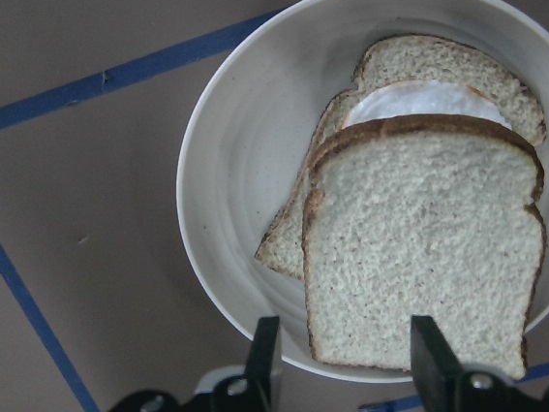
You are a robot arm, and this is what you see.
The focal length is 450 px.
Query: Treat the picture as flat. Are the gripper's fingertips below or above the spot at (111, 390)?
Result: above
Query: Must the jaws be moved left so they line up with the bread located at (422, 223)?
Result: no
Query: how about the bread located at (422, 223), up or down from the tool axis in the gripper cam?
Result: up
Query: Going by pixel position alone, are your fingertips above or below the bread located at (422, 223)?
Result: below
